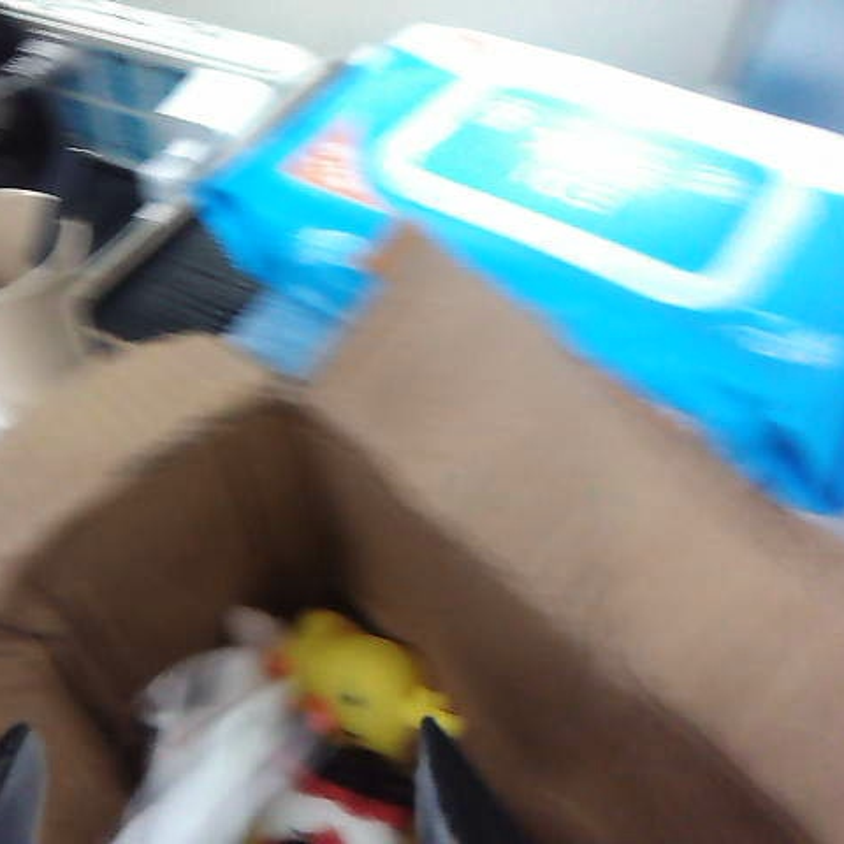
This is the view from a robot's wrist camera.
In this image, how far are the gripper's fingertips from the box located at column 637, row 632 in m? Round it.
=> approx. 0.10 m
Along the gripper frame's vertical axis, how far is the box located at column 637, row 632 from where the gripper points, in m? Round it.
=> down 0.04 m
